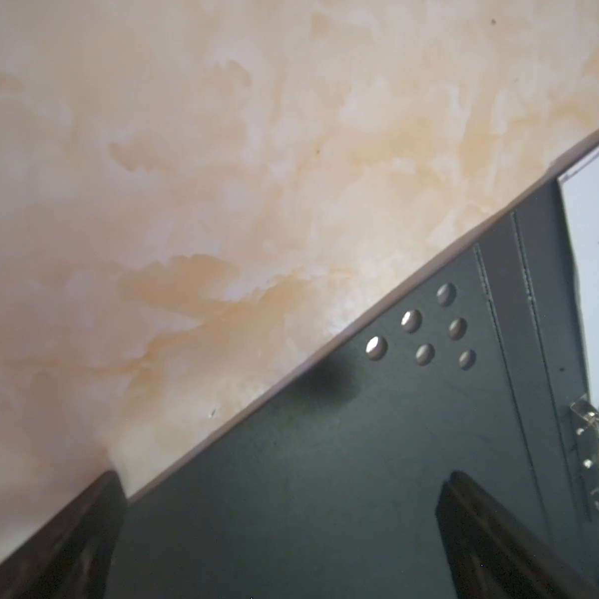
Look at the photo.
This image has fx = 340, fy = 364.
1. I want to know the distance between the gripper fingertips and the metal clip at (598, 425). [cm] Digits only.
17.7
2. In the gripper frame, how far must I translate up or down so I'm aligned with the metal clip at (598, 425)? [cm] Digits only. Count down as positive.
4.1
